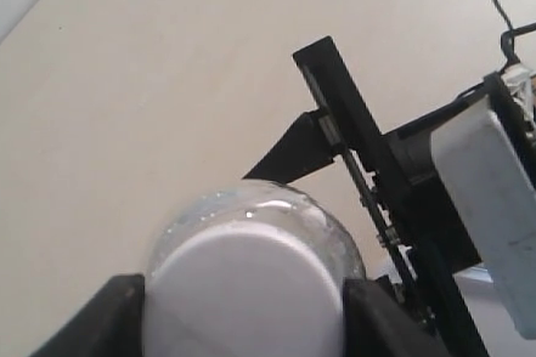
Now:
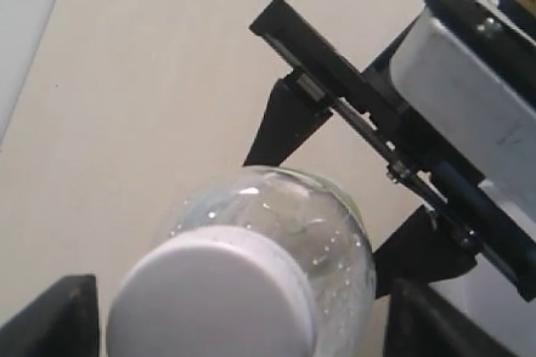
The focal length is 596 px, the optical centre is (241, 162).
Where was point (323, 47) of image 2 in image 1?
[356, 98]
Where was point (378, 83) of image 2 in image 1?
[398, 149]
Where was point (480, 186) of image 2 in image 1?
[455, 276]
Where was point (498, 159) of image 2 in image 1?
[504, 258]
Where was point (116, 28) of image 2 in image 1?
[141, 4]
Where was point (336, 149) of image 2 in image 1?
[315, 195]
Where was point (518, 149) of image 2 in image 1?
[526, 256]
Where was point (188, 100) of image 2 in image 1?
[190, 98]
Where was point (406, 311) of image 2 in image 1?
on the gripper
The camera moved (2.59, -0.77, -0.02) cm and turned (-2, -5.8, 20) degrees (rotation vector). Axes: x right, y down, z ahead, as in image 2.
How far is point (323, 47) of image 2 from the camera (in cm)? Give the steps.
In image 1: (356, 98)
Lens distortion: small
Corrected for the turn = (356, 98) rotated by (2, 5.8, -20) degrees = (386, 28)
Shift in x = 386 - 323 = 63 px
Pixels from centre = 386 - 241 = 145 px
Depth = (focal length * move right - pixels from centre * move ahead) / shift = (596 * 2.59 - 145 * (-0.02)) / 63 = (1543.64 - (-2.9)) / 63 = 1546.54 / 63 = 24.5 cm
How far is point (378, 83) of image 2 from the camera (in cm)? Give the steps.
In image 1: (398, 149)
Lens distortion: small
Corrected for the turn = (398, 149) rotated by (2, 5.8, -20) degrees = (446, 62)
Shift in x = 446 - 378 = 68 px
Pixels from centre = 446 - 241 = 205 px
Depth = (focal length * move right - pixels from centre * move ahead) / shift = (596 * 2.59 - 205 * (-0.02)) / 68 = (1543.64 - (-4.1)) / 68 = 1547.74 / 68 = 22.8 cm
